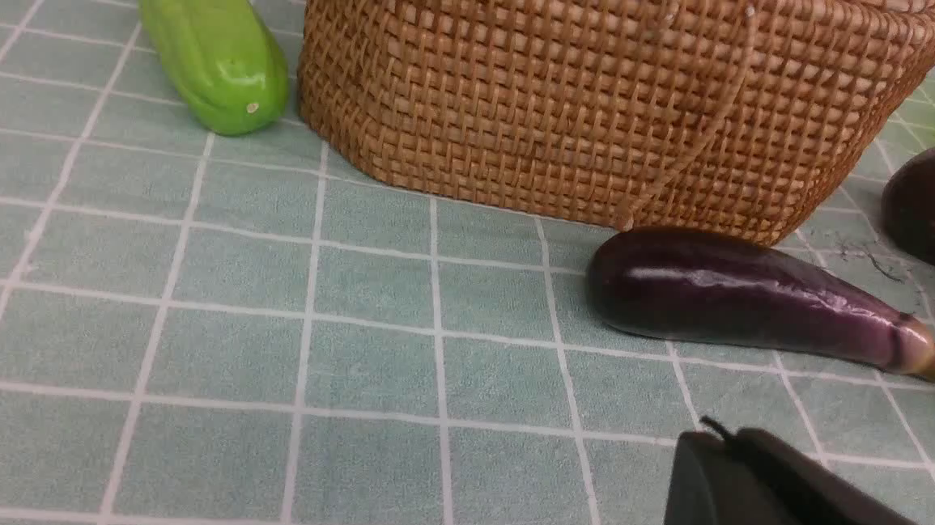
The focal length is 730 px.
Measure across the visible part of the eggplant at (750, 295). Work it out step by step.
Actual size ≈ 14.7 cm
Edge pixels: (587, 269), (919, 322)
Size in the image = sqrt((919 - 587)^2 + (322 - 269)^2) = 336 px
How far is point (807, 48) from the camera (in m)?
0.274
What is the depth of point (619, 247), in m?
0.291
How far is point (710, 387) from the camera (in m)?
0.293
